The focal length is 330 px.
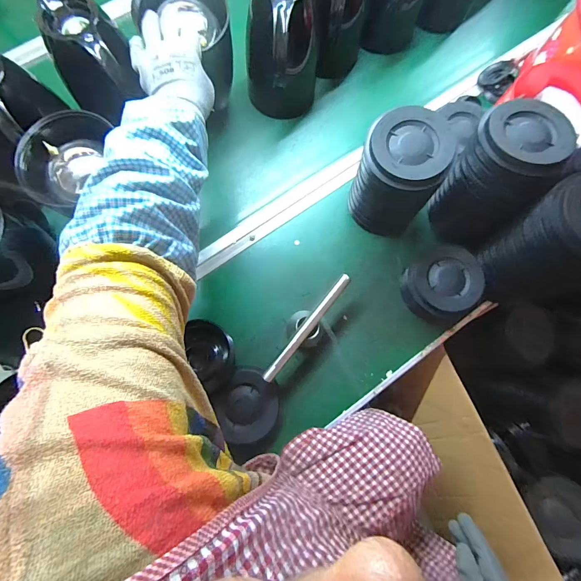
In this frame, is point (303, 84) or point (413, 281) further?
point (303, 84)

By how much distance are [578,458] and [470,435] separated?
218 millimetres

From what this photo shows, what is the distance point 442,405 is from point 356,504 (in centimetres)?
26.5

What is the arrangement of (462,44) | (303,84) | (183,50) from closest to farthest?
1. (183,50)
2. (303,84)
3. (462,44)

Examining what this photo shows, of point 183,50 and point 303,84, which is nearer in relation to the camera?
point 183,50

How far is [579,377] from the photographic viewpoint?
61.8 centimetres

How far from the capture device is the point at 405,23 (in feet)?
2.052

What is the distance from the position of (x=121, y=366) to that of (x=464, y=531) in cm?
50.8

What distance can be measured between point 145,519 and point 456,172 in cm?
55.3

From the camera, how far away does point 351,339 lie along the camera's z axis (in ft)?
1.837

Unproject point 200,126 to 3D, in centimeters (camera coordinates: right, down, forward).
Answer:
(-10.5, -19.1, 37.9)

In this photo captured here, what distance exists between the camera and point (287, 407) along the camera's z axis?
53.0 cm

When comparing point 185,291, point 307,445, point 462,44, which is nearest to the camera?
point 185,291

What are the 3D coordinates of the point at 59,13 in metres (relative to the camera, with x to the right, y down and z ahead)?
(-0.317, -0.380, 0.447)

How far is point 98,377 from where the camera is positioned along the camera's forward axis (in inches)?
7.90

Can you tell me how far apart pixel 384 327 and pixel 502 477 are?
32.1 cm

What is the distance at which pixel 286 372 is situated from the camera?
21.33 inches

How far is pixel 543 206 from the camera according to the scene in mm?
413

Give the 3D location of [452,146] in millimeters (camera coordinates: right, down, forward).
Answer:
(213, -189, 428)

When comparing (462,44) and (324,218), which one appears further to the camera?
(462,44)

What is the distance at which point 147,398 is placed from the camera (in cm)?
21.0

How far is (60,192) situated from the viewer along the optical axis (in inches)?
16.97

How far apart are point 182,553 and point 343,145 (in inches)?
25.11
